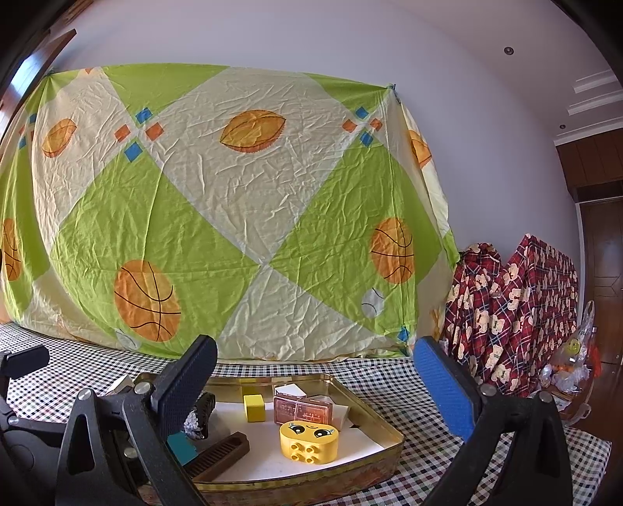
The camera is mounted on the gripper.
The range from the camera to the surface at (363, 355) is 53.0 centimeters.
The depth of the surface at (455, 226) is 67.3 centimeters.
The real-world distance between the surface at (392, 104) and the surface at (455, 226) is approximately 43.9 centimeters.
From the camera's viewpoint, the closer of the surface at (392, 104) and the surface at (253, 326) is the surface at (253, 326).
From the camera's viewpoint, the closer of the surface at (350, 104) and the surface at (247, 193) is the surface at (247, 193).
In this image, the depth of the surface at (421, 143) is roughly 59.3 centimeters.
